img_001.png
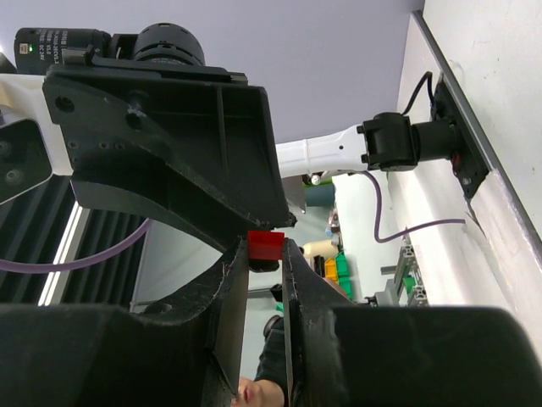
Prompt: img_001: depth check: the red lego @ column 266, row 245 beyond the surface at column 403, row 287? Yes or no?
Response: No.

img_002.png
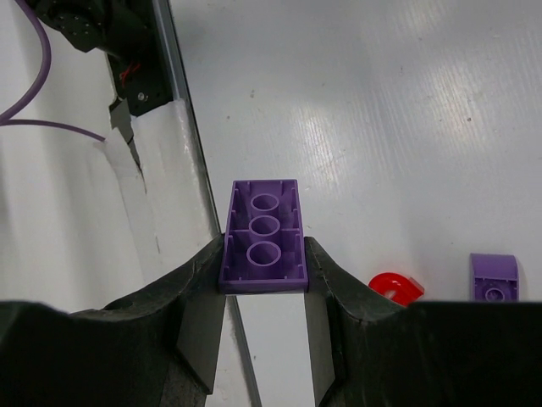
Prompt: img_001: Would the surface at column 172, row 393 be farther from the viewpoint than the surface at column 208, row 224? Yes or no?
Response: No.

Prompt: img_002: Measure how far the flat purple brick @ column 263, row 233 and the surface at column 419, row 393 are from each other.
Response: 11cm.

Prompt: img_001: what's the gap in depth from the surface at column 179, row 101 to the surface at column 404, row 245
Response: 81cm.

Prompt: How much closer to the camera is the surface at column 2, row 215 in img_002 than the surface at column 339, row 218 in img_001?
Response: 212cm.

